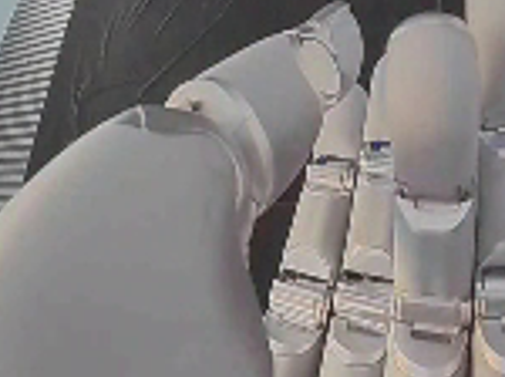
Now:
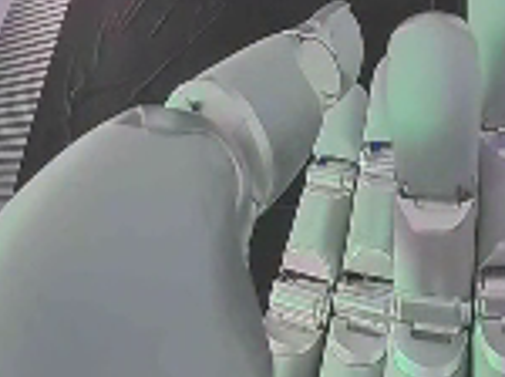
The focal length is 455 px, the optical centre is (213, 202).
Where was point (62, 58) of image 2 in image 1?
[68, 58]
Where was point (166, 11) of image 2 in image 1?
[172, 9]
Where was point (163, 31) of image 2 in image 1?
[169, 29]
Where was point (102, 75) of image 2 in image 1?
[108, 74]
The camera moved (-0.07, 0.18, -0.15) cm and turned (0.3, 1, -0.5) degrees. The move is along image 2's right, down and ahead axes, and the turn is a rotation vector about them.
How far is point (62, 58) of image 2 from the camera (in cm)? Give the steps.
Same point in image 1: (68, 58)
Lens distortion: too large to triangulate
Estimated depth ≈ 128.5 cm
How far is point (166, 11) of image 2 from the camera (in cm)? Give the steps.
Same point in image 1: (172, 9)
Lens distortion: too large to triangulate
Estimated depth ≈ 117.7 cm
